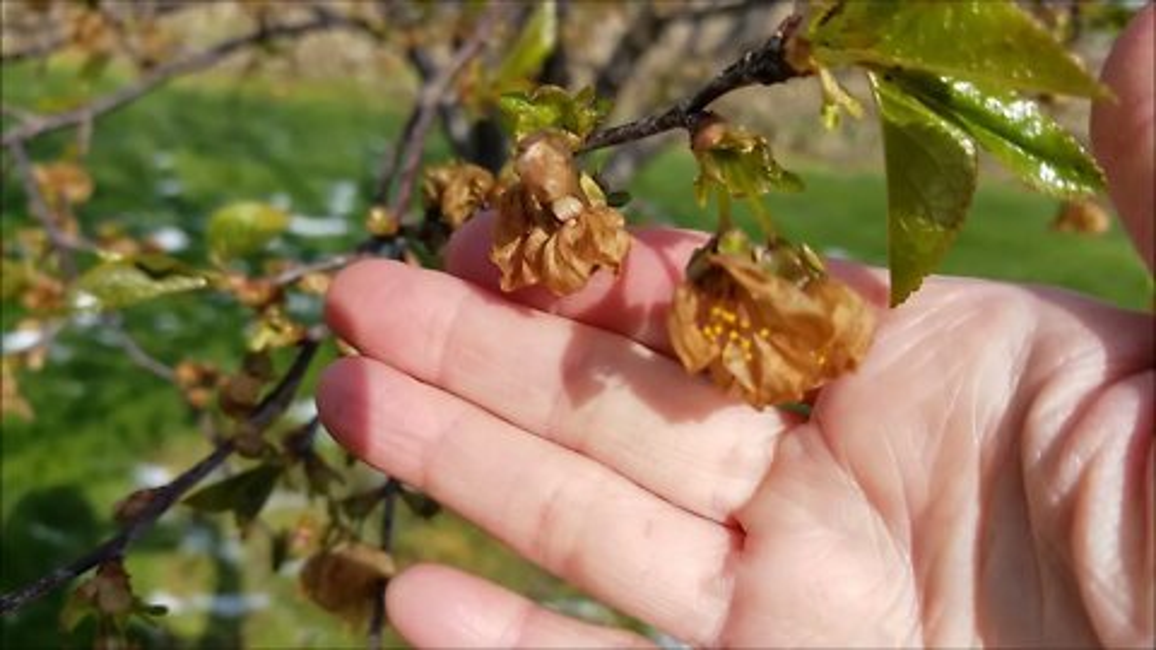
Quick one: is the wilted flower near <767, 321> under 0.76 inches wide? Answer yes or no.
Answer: No.
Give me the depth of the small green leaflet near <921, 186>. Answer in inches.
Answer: 11.3 inches.
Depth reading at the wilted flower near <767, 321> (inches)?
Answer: 12.0 inches.
